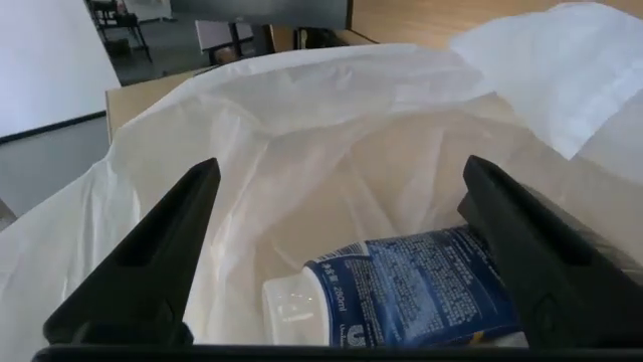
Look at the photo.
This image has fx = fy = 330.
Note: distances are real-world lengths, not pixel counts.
1. How far is the point at <451, 94> to the point at <569, 212>?
around 12cm
2. From the camera's point of view, is the point at <569, 212> or the point at <119, 317> farther away?
the point at <569, 212>
3. the point at <56, 337> or the point at <338, 240> nearer to camera
the point at <56, 337>
4. What's the straight distance from the point at <488, 171> over to the point at <341, 20>?
around 45cm
5. How far apart are the point at <119, 317> and the point at <56, 337> in real space, point to point?
around 1cm
6. Estimate the distance from the camera to the point at <341, 20>.
around 49cm
7. Camera distance of the point at <451, 94>?
around 18cm
